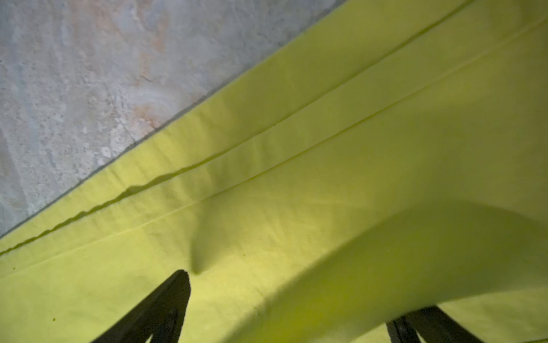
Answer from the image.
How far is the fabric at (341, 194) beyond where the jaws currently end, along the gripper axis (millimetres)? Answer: 15
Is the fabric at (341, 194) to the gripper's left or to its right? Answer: right
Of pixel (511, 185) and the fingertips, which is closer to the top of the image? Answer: pixel (511, 185)
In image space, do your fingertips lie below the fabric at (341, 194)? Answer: yes
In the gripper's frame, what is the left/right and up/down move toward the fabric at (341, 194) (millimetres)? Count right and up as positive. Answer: 29, 37
